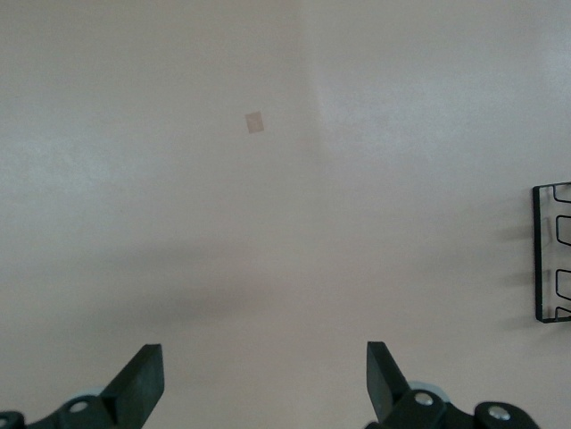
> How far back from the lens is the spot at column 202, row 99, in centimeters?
52.9
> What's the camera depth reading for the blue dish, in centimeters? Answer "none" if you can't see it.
none
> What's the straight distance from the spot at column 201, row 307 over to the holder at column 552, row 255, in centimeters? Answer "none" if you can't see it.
58.2
